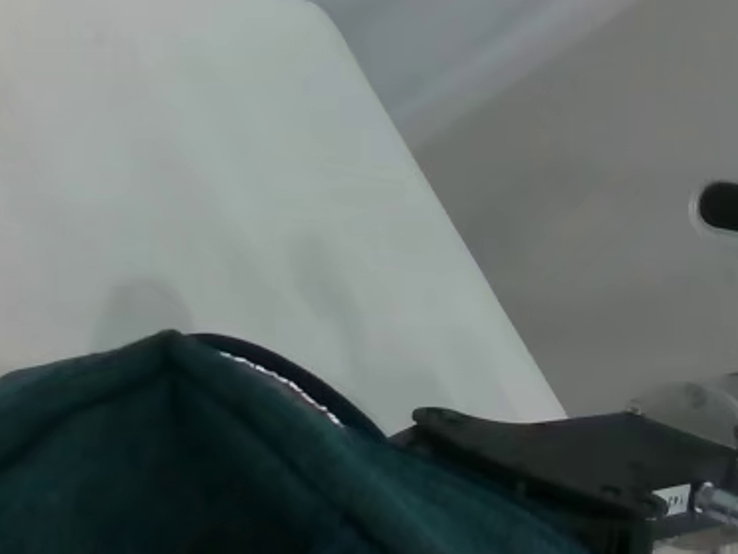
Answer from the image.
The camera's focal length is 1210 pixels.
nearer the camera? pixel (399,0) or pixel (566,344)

Pixel (399,0).

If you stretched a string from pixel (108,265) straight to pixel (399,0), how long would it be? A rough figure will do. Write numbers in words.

Fifty-three centimetres.

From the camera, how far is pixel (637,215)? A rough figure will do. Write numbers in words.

One hundred thirty-seven centimetres.

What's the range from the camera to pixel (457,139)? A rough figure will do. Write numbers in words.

One hundred forty-two centimetres.

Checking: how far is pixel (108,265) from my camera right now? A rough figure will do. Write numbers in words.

Fifty centimetres.

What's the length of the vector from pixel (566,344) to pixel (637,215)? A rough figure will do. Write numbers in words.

Seventeen centimetres.

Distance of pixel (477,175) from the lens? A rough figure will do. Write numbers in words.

One hundred forty-two centimetres.

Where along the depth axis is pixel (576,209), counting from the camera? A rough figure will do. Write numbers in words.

One hundred thirty-nine centimetres.

